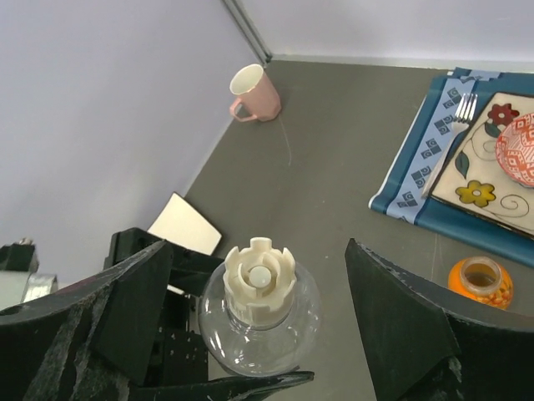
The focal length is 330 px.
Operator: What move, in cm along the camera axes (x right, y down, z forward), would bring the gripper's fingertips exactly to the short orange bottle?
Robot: (23.8, 6.3, 21.1)
